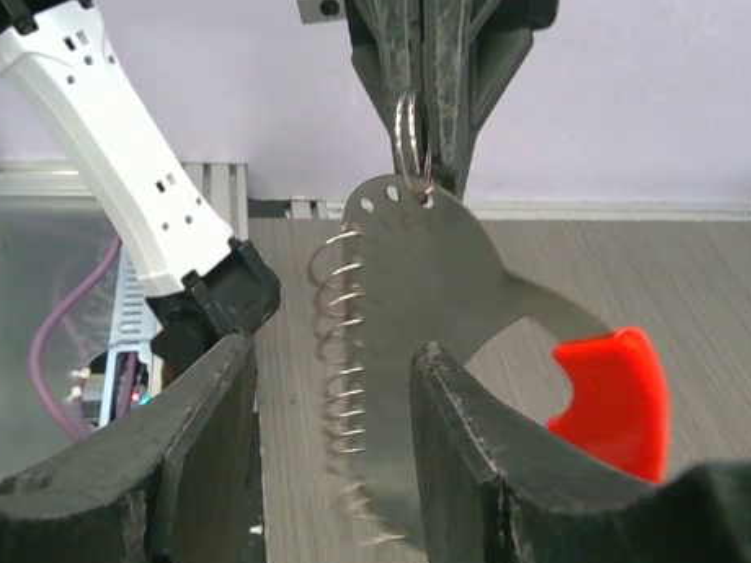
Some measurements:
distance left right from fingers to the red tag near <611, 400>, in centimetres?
Right by 6.0 centimeters.
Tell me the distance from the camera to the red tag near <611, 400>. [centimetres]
14.9 centimeters.
